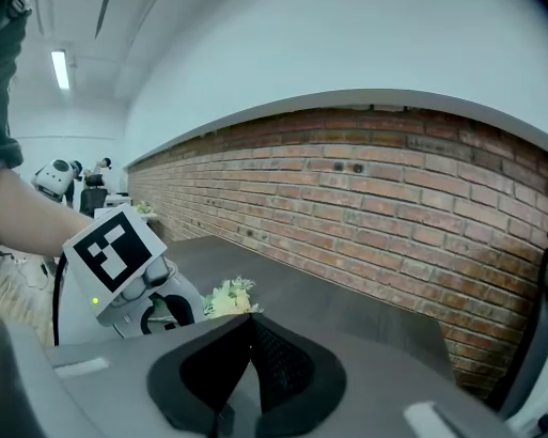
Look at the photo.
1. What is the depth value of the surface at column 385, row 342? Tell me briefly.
Looks like 0.307 m.
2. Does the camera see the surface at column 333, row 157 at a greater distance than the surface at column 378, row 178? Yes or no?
Yes.
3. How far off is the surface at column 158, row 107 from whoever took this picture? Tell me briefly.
1.271 m.
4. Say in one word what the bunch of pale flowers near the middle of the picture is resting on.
table
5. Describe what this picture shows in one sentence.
A wide-angle view from a gripper shows a dark table with pale flowers beside a brick wall, with a person's arm and a white device bearing a black-and-white square marker on the left.
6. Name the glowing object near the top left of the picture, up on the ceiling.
a ceiling light
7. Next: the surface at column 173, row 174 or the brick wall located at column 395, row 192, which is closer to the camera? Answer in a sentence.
The brick wall located at column 395, row 192 is closest.
